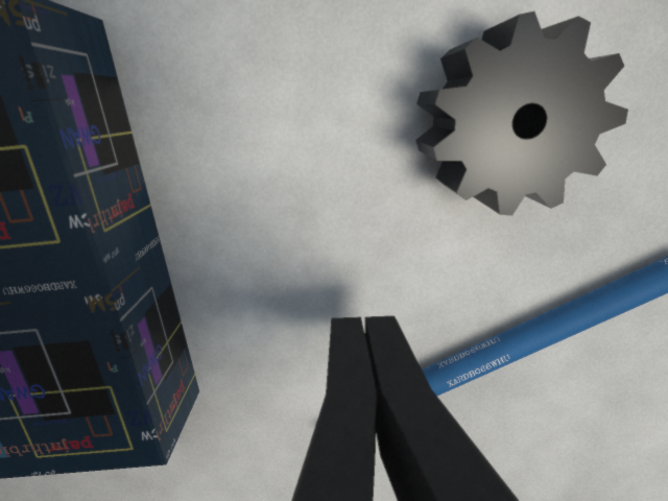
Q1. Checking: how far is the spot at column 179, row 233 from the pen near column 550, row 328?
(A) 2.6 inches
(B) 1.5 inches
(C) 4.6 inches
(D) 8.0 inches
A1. C

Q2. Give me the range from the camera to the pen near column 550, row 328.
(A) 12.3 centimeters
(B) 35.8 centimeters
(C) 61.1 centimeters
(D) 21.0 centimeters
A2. A

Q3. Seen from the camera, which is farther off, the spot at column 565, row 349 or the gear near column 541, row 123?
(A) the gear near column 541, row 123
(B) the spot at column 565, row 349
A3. B

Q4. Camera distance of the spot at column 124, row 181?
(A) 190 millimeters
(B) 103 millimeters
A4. B

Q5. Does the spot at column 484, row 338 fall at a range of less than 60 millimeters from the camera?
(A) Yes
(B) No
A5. B

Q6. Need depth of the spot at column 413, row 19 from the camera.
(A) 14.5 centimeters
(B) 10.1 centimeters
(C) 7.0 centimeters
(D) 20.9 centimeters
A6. B

